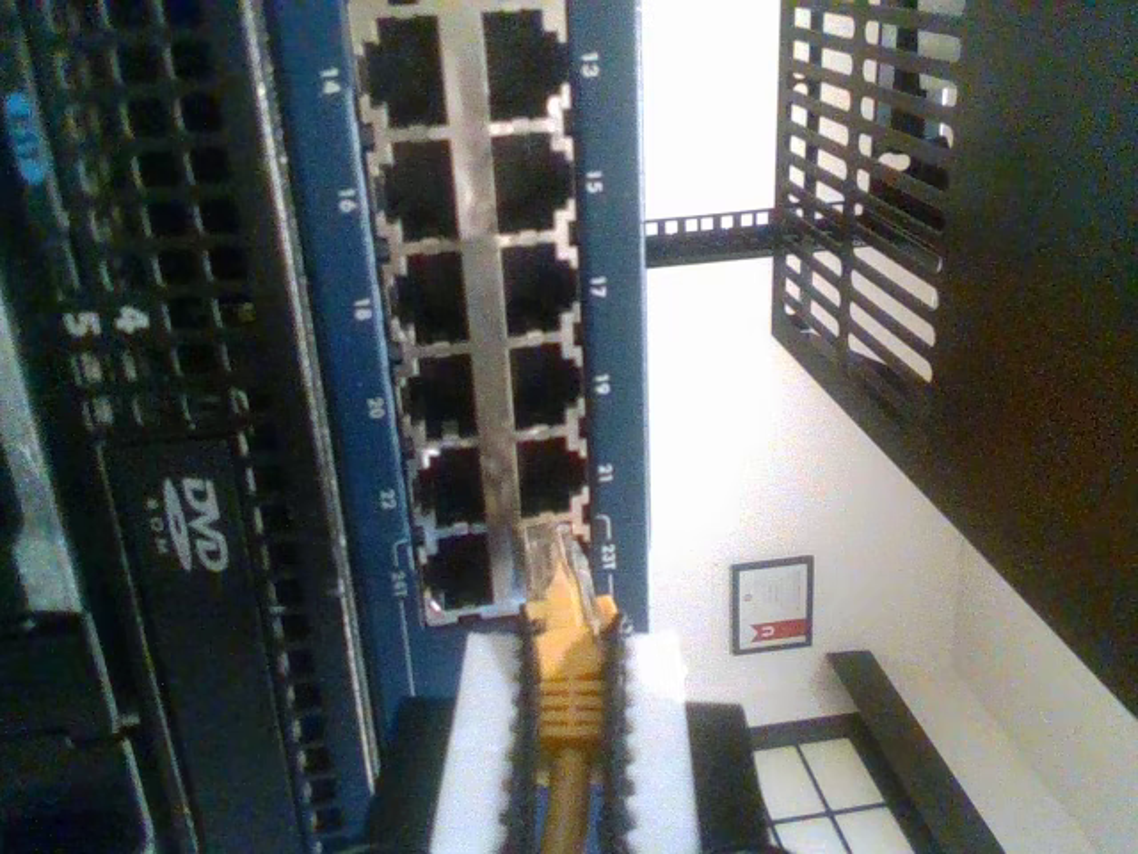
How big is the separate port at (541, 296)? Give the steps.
Real size ≈ 1.1 cm
Endpoints: (537, 246), (544, 330)
Size in the image = √((544 − 537)² + (330 − 246)²) = 84 px
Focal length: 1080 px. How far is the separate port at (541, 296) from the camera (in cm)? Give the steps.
Depth = focal length × real size / size in the image = 1080 × 1.1 / 84 = 14.1 cm
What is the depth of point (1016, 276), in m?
0.349
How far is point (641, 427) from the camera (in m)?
0.156
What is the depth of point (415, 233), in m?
0.141
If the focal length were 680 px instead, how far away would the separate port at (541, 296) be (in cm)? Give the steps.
Depth = focal length × real size / size in the image = 680 × 1.1 / 84 = 8.9 cm
